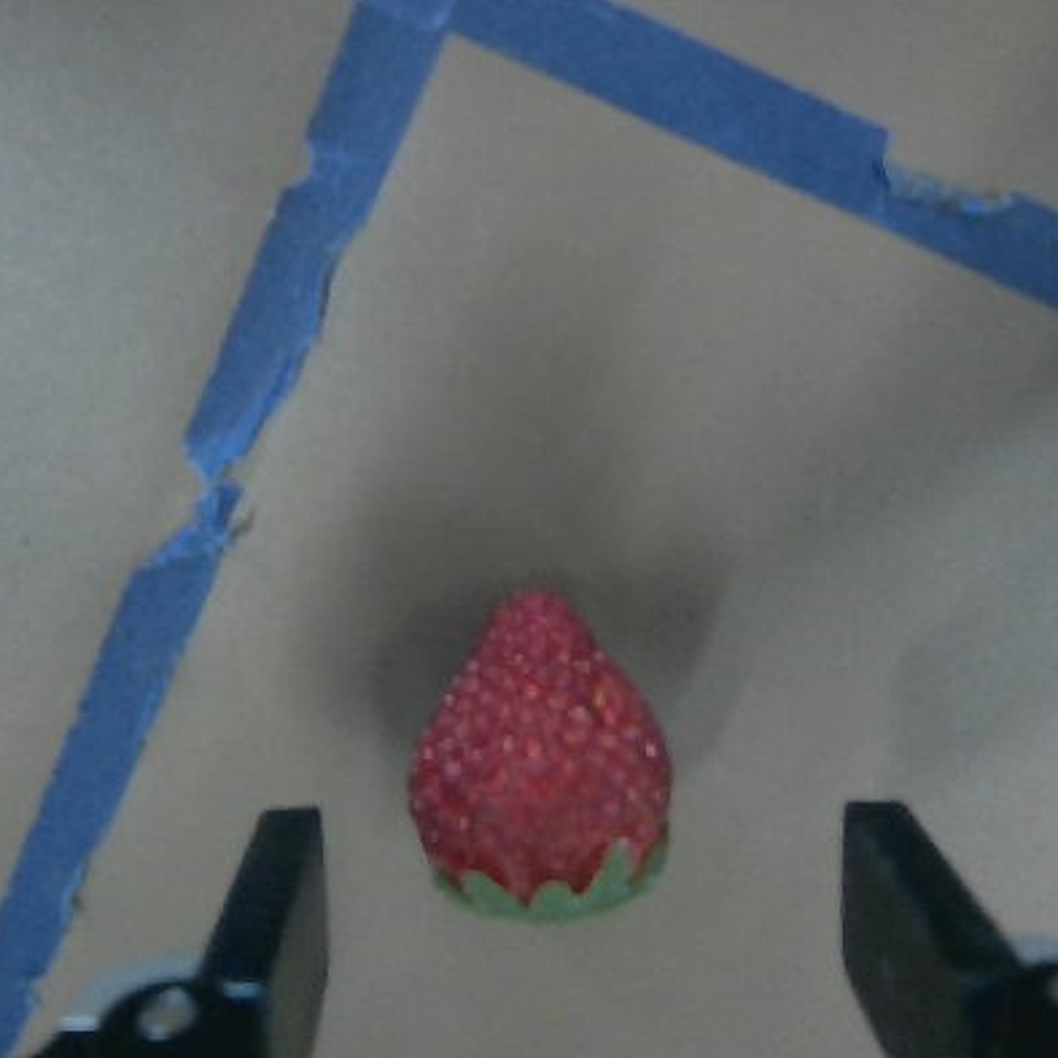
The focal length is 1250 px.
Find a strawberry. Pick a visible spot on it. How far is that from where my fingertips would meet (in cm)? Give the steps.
Where the fingertips would meet: at (581, 866), depth ≈ 16.0 cm
Strawberry: at (539, 773), depth ≈ 13.9 cm
Ahead = object depth − fingertip depth = 13.9 − 16.0 = -2.1 cm
Right of the fingertips ≈ -0.6 cm
Down from the fingertips ≈ -1.8 cm
Straight-line distance = √(ahead² + right² + down²) = √((-2.1)² + (-0.6)² + (-1.8)²) = 2.8 cm
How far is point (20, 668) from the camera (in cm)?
15.8
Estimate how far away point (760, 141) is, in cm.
13.6
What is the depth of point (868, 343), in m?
0.15
